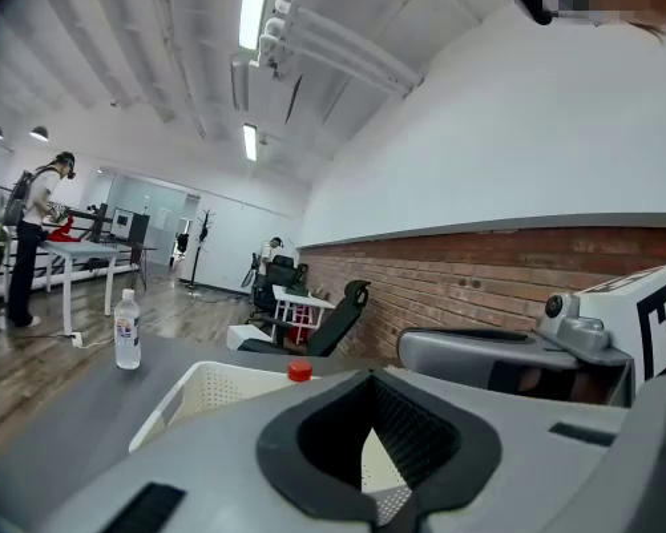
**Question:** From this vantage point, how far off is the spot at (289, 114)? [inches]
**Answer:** 92.5 in

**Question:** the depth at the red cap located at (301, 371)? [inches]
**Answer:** 9.8 in

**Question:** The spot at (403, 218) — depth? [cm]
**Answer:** 109.6 cm

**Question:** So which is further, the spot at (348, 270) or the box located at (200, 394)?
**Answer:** The spot at (348, 270)

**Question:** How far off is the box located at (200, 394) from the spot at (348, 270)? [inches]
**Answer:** 67.9 in

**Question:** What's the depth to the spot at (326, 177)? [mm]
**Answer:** 3614 mm

